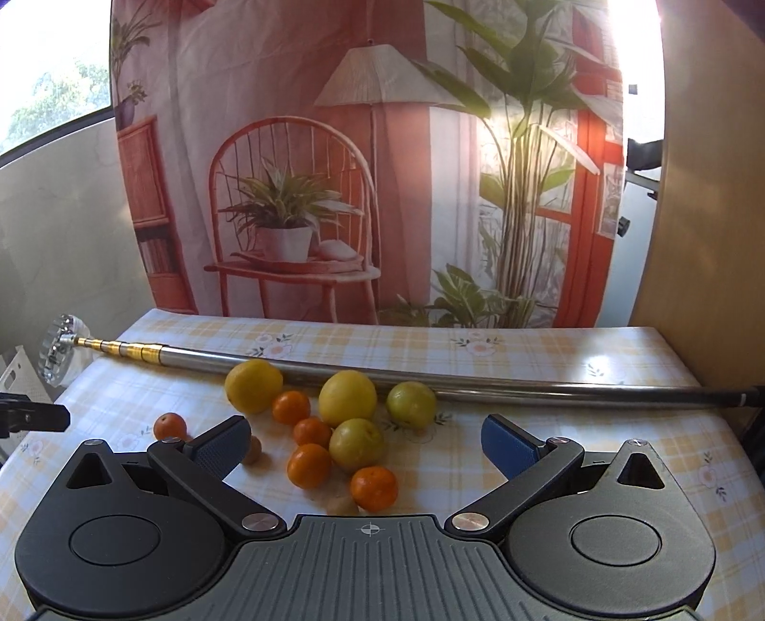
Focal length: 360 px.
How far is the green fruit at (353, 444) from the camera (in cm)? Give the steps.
True span ≈ 4.7 cm
Edges: (330, 454), (381, 434)
Span in the image = sqrt((381 - 330)^2 + (454 - 434)^2) = 55 px
Distance = focal length * true span / span in the image = 360 * 4.7 / 55 = 30.8 cm
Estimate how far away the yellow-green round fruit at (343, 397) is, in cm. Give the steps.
True span ≈ 5.4 cm
Edges: (318, 403), (375, 390)
Span in the image = sqrt((375 - 318)^2 + (403 - 390)^2) = 58 px
Distance = focal length * true span / span in the image = 360 * 5.4 / 58 = 33.5 cm
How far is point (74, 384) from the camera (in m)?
0.409
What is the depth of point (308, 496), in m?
0.279
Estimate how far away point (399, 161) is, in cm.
62.4
